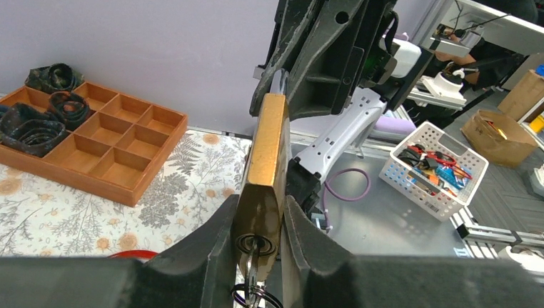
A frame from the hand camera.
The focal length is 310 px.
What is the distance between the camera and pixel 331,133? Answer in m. Estimated at 0.560 m.
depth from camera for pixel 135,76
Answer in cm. Roughly 74.3 cm from the viewpoint.
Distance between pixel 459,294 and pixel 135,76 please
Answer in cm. Just about 82.1 cm.
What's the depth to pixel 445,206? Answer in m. Roughly 0.747 m from the viewpoint.
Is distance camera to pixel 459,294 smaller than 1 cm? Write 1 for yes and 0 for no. 0
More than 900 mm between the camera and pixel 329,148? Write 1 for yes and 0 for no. 0
